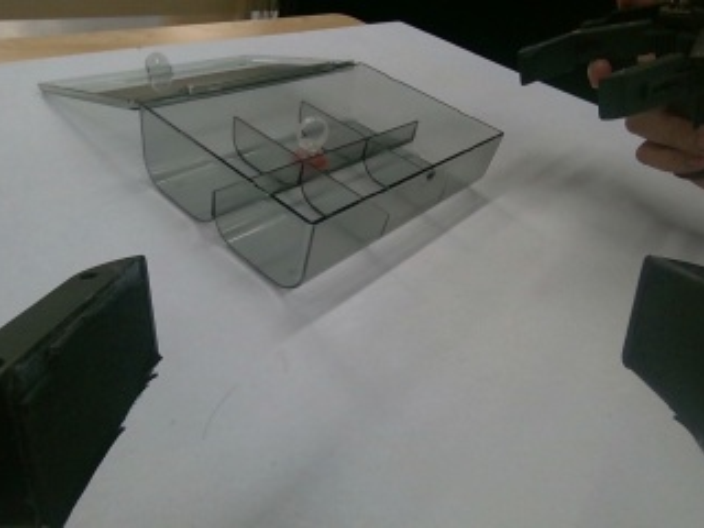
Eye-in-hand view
What's the range from the camera to the surface at (240,412)? A rough figure will do.
The distance between the lens and the surface at (240,412) is 17 cm.
Depth reading at the box at (269,236)? A rough figure will do.
In this image, the depth of the box at (269,236) is roughly 21 cm.
Need the closer of the surface at (331,258) and the surface at (553,20) to the camera.
Comparing how far the surface at (331,258) and the surface at (553,20) are from the camera, the nearer is the surface at (331,258).
What depth does the camera see the surface at (152,181) at? A rough figure will do.
The surface at (152,181) is at a depth of 26 cm.
